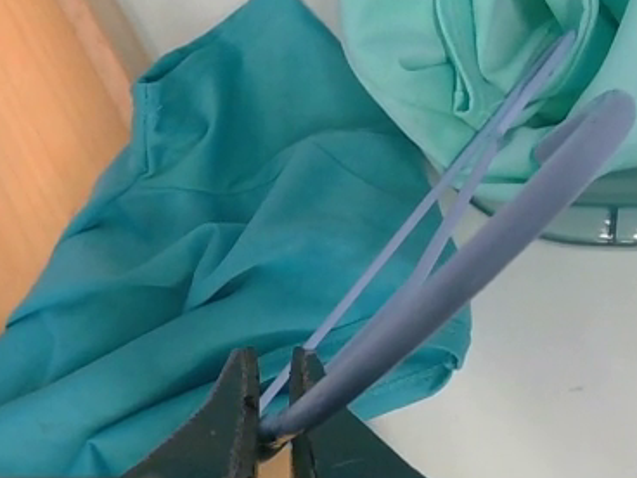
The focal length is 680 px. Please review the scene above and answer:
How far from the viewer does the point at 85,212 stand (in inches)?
14.84

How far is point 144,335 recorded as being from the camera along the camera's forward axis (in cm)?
34.7

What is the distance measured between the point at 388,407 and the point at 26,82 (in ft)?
1.03

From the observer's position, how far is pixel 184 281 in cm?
33.7

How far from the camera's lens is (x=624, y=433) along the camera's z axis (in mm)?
351

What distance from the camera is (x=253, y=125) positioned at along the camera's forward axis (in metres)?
0.38

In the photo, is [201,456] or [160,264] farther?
[160,264]

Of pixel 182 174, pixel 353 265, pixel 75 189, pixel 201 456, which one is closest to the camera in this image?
pixel 201 456

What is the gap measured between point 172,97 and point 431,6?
140 millimetres

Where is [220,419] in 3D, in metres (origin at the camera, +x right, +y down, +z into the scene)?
(-0.015, 0.028, 0.101)

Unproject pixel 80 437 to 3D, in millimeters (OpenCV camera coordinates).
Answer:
(-125, 104, 341)

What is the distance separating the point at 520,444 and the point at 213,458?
0.31 metres

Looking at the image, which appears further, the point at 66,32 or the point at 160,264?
the point at 66,32

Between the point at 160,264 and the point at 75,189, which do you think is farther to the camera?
the point at 75,189

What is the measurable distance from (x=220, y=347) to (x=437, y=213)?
0.12 m

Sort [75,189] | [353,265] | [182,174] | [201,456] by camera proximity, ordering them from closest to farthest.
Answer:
[201,456]
[353,265]
[182,174]
[75,189]

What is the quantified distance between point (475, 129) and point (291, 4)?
0.17 m

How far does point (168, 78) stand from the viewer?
35.8cm

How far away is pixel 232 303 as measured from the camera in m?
0.32

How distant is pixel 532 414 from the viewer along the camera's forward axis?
1.184ft

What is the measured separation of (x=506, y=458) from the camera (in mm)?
363

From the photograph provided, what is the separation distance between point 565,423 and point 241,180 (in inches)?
8.45

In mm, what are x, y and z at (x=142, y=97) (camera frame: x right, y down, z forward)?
(-87, -69, 335)
